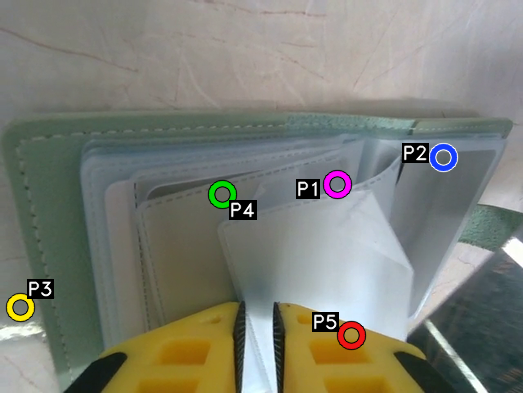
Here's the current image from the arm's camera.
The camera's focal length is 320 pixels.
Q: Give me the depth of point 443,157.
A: 0.108 meters
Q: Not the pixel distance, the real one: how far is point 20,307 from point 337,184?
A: 0.086 meters
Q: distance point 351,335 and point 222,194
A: 0.043 meters
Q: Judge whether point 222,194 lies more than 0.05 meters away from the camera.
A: yes
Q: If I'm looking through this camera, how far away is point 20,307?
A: 0.074 meters
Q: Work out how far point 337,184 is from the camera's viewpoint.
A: 0.093 meters
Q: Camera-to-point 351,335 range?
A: 0.069 meters
